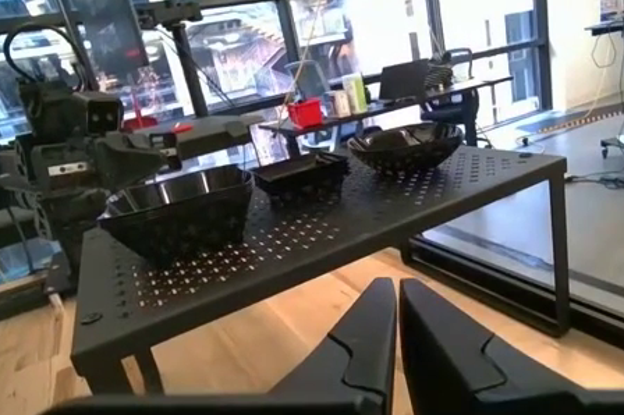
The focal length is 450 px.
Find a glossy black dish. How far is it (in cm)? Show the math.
Pixel: (174, 217)
Edges: (112, 235), (250, 201)
Span in pixels = √((250 - 112)² + (235 - 201)²) = 142 px
True span ≈ 7.8 cm
Depth = focal length · true span / span in pixels = 450 · 7.8 / 142 = 24.7 cm
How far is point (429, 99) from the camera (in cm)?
285.3
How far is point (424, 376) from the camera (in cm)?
8.0
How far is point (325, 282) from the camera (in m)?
0.558
